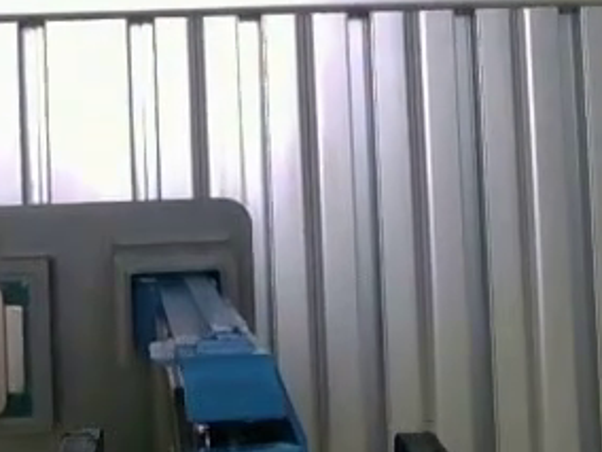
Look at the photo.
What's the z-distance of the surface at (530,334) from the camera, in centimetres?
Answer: Roughly 32.5 centimetres.
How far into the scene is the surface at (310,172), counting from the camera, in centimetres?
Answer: Roughly 30.7 centimetres.
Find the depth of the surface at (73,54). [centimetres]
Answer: Roughly 28.9 centimetres.
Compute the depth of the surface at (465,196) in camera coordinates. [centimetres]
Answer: Roughly 31.9 centimetres.
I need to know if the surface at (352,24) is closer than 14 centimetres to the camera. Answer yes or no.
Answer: No.
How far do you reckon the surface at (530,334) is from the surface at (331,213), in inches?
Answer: Roughly 3.4 inches.
